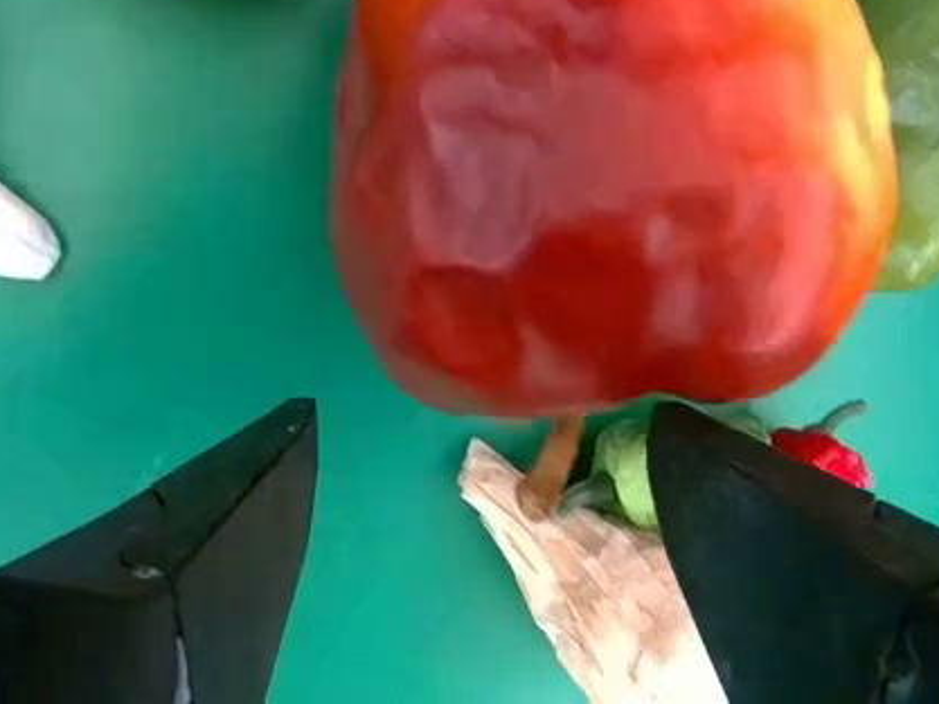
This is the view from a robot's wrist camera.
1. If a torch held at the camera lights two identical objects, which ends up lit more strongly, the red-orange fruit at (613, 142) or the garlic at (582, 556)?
The red-orange fruit.
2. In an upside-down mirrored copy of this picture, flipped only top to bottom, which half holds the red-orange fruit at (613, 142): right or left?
Right.
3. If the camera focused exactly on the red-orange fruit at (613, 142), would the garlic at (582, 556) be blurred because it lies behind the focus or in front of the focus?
Behind the focus.
